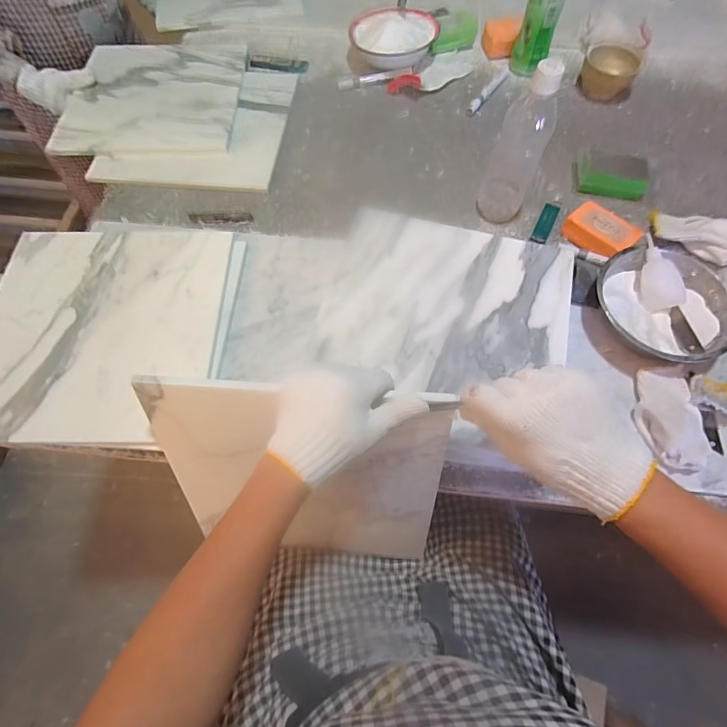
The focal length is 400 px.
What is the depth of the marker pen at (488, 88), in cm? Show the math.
Edge pixels: (508, 68), (467, 114)
True span parallel to the image plane ≈ 11.3 cm
Apparent span = √((508 - 467)² + (114 - 68)²) = 62 px
Distance from the camera = focal length × true span / apparent span = 400 × 11.3 / 62 = 72.9 cm
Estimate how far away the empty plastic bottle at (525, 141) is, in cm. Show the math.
Edge pixels: (557, 57), (486, 221)
True span parallel to the image plane ≈ 23.8 cm
Apparent span = √((557 - 486)² + (221 - 57)²) = 179 px
Distance from the camera = focal length × true span / apparent span = 400 × 23.8 / 179 = 53.2 cm
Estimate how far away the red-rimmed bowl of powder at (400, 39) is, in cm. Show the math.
Edge pixels: (348, 34), (438, 34)
True span parallel to the image plane ≈ 17.0 cm
Apparent span = 438 - 348 = 90 px
Distance from the camera = focal length × true span / apparent span = 400 × 17.0 / 90 = 75.6 cm
